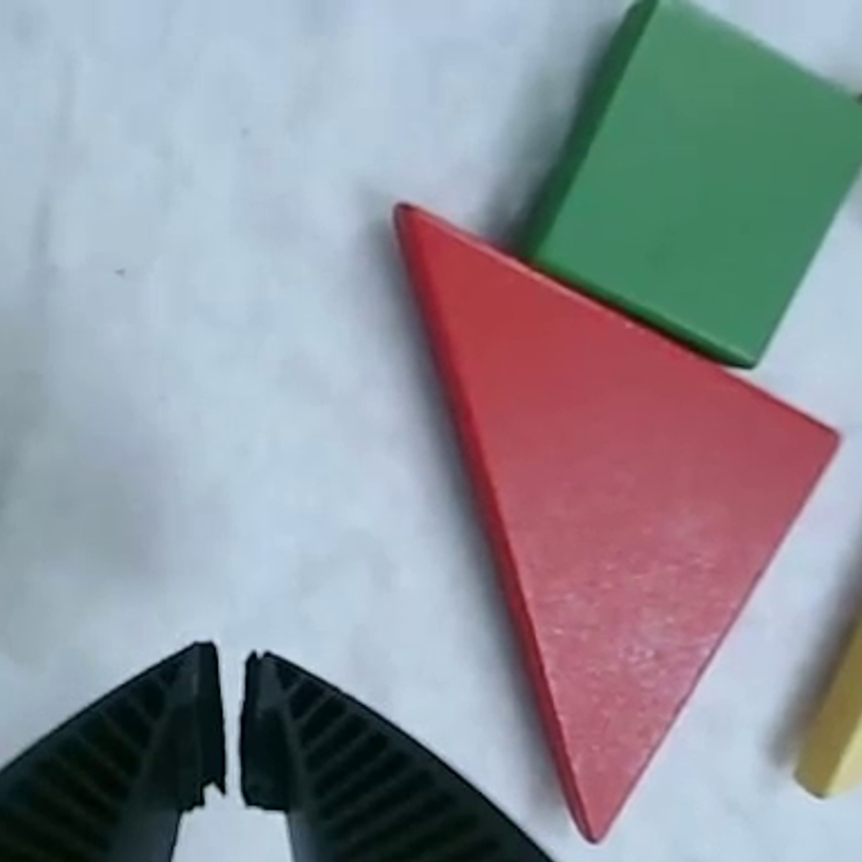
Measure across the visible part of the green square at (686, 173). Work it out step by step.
Actual span ≈ 3.5 cm
Endpoints: (580, 117), (818, 244)
Apparent span = √((818 − 580)² + (244 − 117)²) = 270 px
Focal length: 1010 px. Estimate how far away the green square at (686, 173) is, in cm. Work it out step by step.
Distance from the camera = focal length × actual span ÷ apparent span = 1010 × 3.5 ÷ 270 = 13.1 cm
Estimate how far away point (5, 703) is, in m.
0.15
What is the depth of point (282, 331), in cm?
14.0
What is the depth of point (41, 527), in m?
0.14
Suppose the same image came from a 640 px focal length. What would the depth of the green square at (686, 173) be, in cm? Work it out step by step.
Distance from the camera = focal length × actual span ÷ apparent span = 640 × 3.5 ÷ 270 = 8.3 cm
